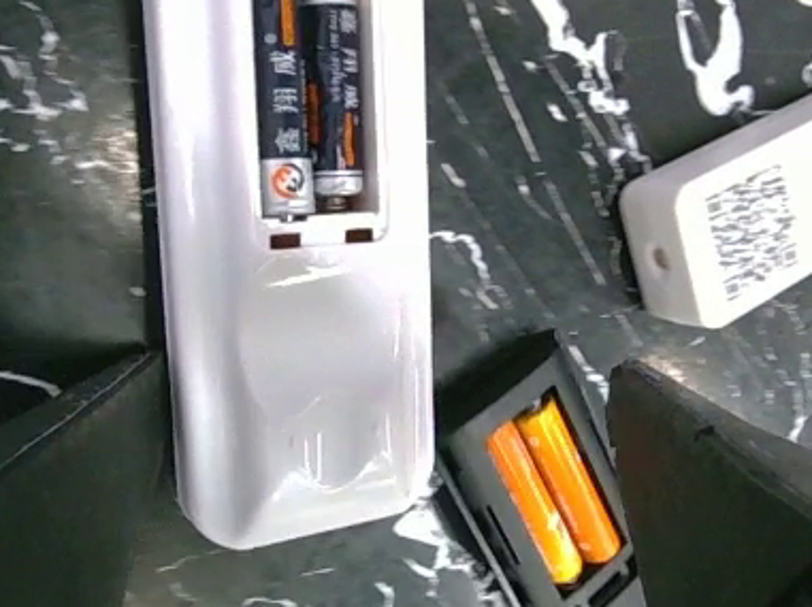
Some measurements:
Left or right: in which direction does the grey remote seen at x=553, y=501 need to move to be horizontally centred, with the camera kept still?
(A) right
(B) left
B
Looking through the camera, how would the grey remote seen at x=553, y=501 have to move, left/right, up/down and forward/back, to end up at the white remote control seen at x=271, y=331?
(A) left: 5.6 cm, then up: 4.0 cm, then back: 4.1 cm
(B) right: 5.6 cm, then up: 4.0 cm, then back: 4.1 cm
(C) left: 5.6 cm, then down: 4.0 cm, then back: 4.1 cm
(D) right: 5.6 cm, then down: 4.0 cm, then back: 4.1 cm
A
